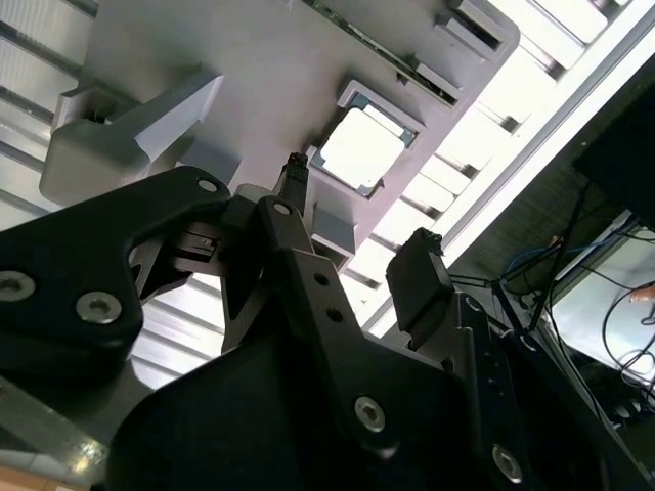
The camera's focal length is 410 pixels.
- Give me the depth of the spot at pixel [595, 49].
- 245 millimeters
- Estimate the camera's range to the spot at pixel [548, 311].
- 1119 millimeters
- The spot at pixel [25, 142] is how far from the camera?
- 283 millimeters
- Is the spot at pixel [43, 116] nearer the camera than the spot at pixel [234, 362], or is it the reverse?
- the spot at pixel [234, 362]
- How far from the camera would you say the spot at pixel [431, 159] is?
- 283 millimeters
- I'd like the distance from the camera to the spot at pixel [266, 102].
- 259 millimeters
